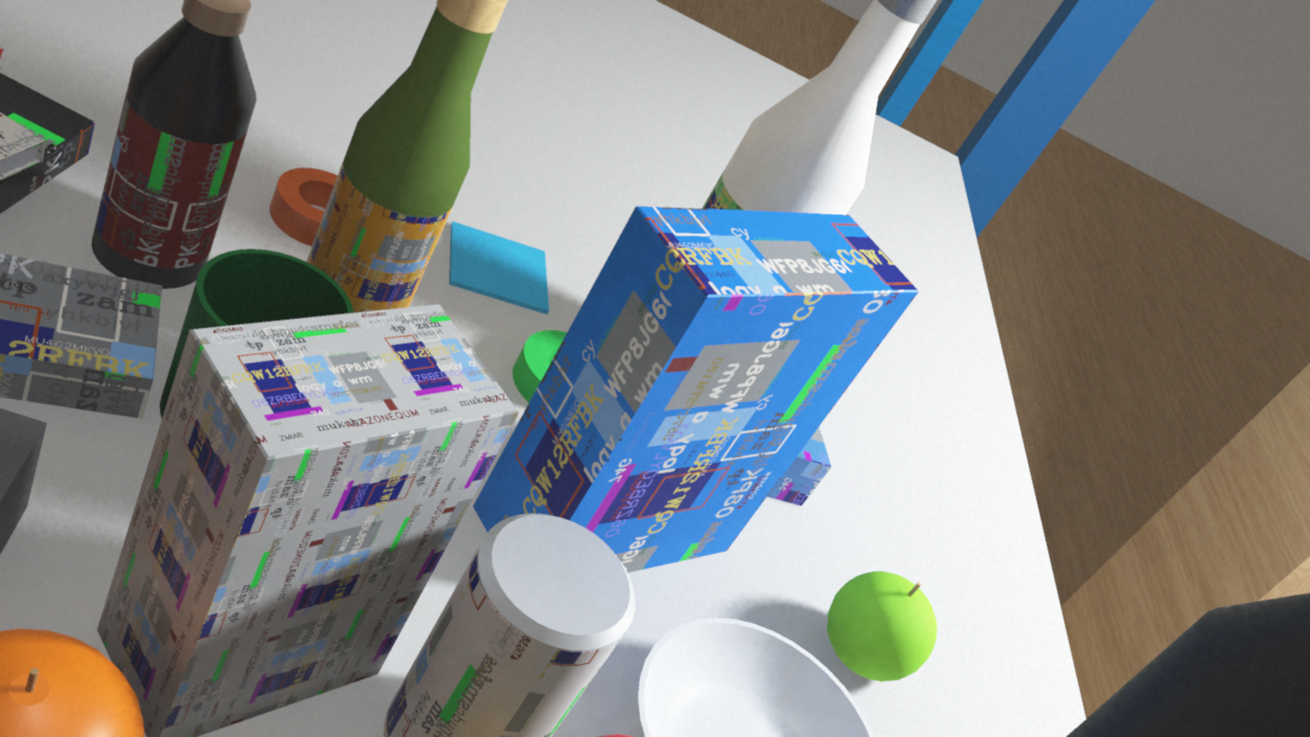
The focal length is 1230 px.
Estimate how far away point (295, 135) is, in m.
0.84
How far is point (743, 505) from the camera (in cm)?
68.4
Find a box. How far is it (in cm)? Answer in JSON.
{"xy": [295, 510], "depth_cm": 41.4}
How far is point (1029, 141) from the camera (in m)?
2.72
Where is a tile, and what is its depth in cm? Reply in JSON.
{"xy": [498, 267], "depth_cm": 82.3}
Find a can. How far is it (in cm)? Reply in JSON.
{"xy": [517, 634], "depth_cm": 45.1}
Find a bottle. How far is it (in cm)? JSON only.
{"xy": [406, 164], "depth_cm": 60.1}
